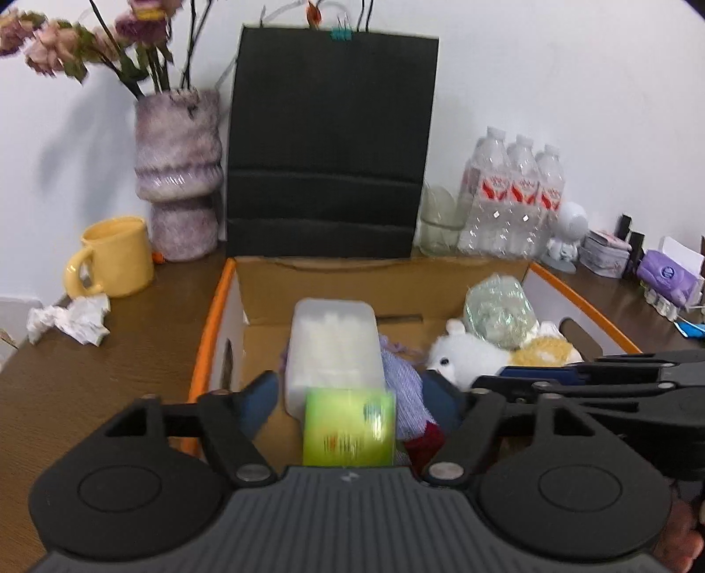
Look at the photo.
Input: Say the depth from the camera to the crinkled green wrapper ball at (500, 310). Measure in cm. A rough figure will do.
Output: About 25 cm.
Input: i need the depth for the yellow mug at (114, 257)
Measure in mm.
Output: About 311 mm.
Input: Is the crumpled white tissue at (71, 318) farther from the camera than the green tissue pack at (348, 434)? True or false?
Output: True.
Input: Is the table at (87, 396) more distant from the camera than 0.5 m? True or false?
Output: False.
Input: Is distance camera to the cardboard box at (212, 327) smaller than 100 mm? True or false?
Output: False.
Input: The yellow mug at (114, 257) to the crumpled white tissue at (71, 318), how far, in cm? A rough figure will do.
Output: About 9 cm.
